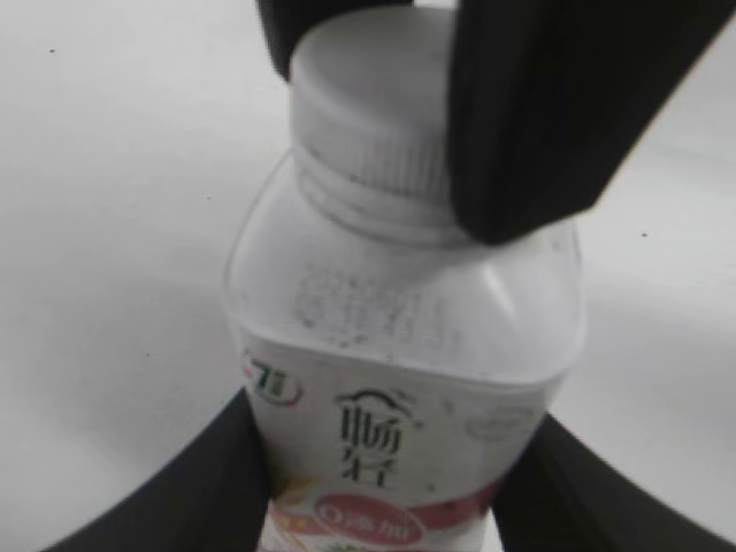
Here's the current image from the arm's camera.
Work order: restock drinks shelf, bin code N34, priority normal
What is the Euclidean distance between the yili changqing bottle at 404,381 and point 562,482? Reply in plain English.
A straight line from the yili changqing bottle at 404,381 to point 562,482 would be 28 mm long.
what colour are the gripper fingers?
black
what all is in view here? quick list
a labelled bottle, dark gripper fingers, a pale surface
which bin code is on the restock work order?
N34
what depth is the yili changqing bottle at 404,381 at
Reply in plain English.
The z-distance from the camera to the yili changqing bottle at 404,381 is 77 mm.
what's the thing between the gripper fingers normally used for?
holding a drink
